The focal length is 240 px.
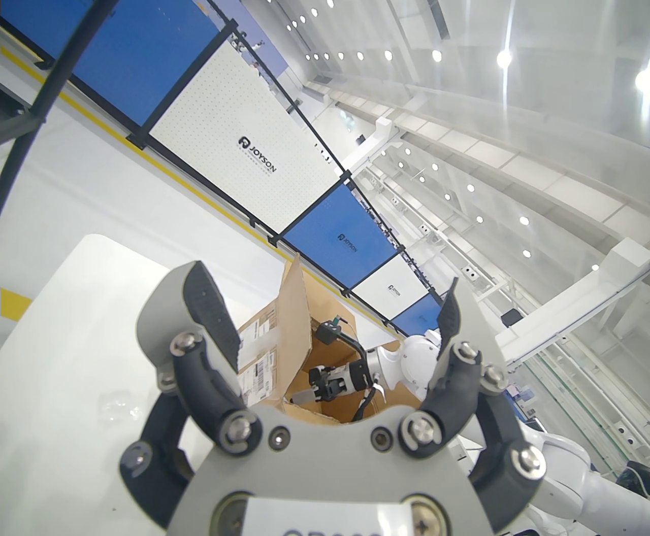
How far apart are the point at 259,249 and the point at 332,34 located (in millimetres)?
9384

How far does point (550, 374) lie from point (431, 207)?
645.6 cm

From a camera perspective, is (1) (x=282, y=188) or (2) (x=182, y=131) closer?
(2) (x=182, y=131)

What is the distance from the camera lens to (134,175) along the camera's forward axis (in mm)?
1654

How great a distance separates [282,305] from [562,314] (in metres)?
7.493

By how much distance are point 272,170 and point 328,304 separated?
2087 mm

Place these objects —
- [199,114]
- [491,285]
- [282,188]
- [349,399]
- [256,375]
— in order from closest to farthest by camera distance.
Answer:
[256,375]
[349,399]
[199,114]
[282,188]
[491,285]

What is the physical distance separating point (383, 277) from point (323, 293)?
332.3 centimetres

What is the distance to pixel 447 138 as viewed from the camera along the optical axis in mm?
6915

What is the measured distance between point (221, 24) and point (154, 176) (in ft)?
3.949

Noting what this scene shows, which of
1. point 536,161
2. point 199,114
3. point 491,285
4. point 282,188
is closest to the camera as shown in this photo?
point 199,114

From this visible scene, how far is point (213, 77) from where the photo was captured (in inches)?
70.53

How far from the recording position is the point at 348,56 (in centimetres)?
805.6

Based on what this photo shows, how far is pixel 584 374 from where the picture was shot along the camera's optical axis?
20.946 ft

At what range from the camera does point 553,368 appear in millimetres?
6941

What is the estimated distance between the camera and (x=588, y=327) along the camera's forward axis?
22.264 feet

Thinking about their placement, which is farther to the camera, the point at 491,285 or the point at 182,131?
the point at 491,285

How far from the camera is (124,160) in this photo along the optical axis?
5.447 feet

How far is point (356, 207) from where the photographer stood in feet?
9.533

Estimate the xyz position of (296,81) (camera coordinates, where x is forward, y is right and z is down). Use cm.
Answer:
(861.7, -127.6, -683.5)

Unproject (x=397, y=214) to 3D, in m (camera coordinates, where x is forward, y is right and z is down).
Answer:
(8.300, 2.300, -1.851)

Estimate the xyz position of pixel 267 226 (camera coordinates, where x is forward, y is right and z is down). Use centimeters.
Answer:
(276.6, -71.7, -48.0)

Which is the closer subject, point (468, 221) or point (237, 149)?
point (237, 149)
